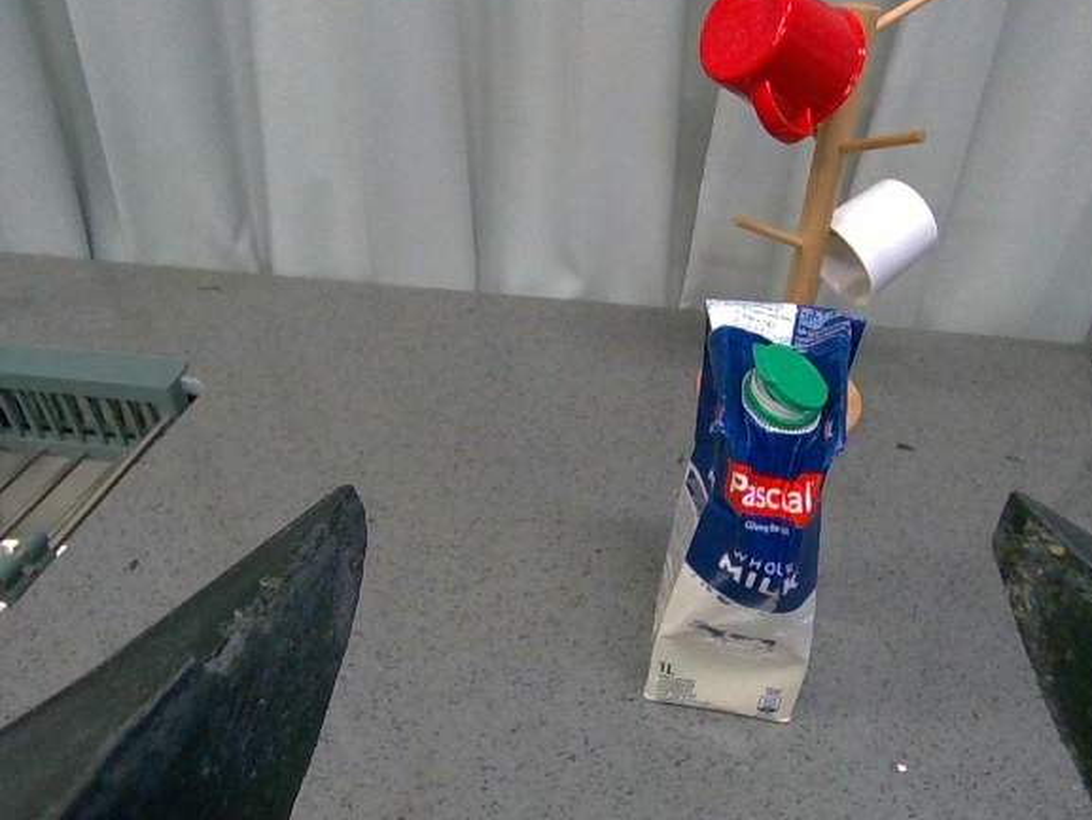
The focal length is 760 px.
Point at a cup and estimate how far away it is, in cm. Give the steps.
Pixel: (788, 52)
Opposite edges: (738, 95), (823, 4)
Span in the image = √((823 − 738)² + (95 − 4)²) = 125 px
True span ≈ 6.4 cm
Depth = focal length × true span ÷ span in the image = 760 × 6.4 ÷ 125 = 38.9 cm
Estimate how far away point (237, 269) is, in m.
0.74
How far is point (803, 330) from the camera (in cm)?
30.3
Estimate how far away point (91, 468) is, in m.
0.57
